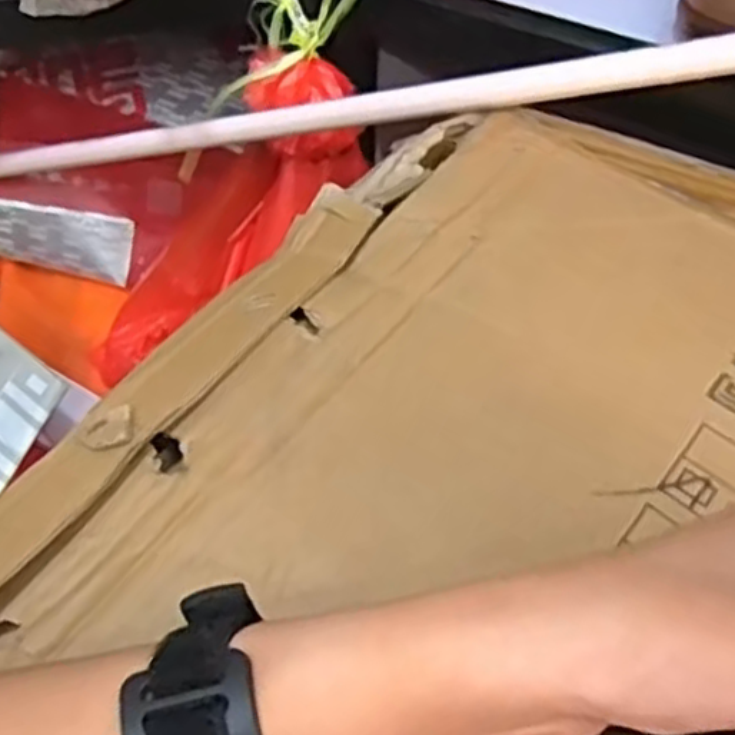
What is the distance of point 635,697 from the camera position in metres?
0.215

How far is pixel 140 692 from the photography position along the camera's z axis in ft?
0.765

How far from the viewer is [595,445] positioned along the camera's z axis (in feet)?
1.302

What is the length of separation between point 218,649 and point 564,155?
36.7cm

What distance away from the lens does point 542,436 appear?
0.395 metres

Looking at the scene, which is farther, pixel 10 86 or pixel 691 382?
pixel 10 86

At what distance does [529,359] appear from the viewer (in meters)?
0.422

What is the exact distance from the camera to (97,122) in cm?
71.9

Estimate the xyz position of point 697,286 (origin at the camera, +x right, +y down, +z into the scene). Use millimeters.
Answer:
(153, -39, 457)

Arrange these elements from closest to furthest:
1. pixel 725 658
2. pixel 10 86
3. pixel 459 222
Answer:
pixel 725 658
pixel 459 222
pixel 10 86

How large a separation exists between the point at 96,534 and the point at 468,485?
14.8 centimetres

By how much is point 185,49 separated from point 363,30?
19.3 centimetres

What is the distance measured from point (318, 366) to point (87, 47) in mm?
492

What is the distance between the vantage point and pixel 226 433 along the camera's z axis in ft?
1.237

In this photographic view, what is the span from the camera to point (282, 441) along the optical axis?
0.378 m

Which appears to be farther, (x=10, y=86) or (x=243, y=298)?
(x=10, y=86)

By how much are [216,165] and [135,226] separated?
12.9 centimetres

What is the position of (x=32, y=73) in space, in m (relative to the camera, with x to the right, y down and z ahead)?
(-0.286, -0.250, 0.738)

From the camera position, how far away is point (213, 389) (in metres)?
0.387

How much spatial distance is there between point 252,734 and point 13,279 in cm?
70.1

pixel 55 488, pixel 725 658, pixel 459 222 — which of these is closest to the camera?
pixel 725 658

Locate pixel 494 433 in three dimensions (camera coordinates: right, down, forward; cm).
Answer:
(5.1, 2.7, 39.3)

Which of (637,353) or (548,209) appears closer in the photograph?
(637,353)
